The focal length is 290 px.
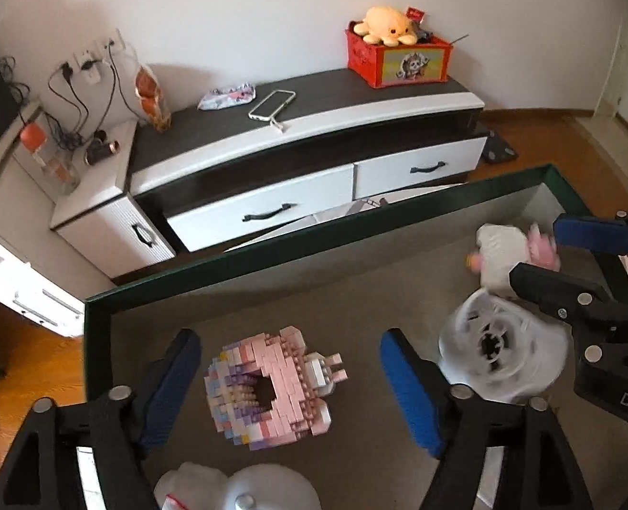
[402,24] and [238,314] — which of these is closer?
[238,314]

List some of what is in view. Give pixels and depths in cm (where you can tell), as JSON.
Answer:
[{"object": "dark-rimmed box", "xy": [218, 263], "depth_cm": 11.8}, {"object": "white rounded toy", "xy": [242, 509]}]

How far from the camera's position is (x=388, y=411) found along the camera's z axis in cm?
12.7

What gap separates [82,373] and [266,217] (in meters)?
0.930

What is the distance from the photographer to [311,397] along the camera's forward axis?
11.2 cm

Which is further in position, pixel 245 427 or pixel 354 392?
pixel 354 392

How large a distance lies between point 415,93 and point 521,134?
1084mm

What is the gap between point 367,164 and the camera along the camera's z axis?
87.3 cm

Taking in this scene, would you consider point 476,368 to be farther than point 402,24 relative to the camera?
No

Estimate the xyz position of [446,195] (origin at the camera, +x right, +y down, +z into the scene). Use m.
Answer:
(0.064, -0.028, 0.130)

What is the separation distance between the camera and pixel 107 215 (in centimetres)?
67.2

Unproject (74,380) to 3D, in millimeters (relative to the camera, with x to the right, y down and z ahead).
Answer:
(-906, 491, 774)

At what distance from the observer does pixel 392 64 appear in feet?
2.529

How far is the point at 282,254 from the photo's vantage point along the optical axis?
125 mm

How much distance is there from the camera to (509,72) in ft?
3.658

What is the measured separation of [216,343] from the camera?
14.7 centimetres

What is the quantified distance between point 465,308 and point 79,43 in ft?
3.583

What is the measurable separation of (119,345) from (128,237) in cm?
82.1
